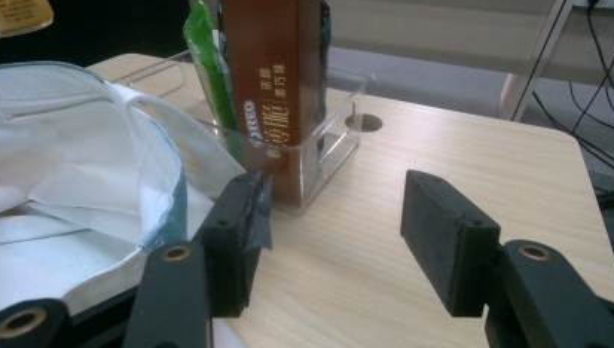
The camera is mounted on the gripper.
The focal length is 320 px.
- Give me the depth of the spot at (225, 247).
- roughly 0.071 m
- Estimate depth: the spot at (414, 272).
- roughly 0.253 m
- Where along the depth axis is the spot at (251, 61), counting from the camera?
- roughly 0.227 m
- How far apart are the spot at (104, 49) and the spot at (225, 247) in real space, point to point?
- roughly 1.537 m
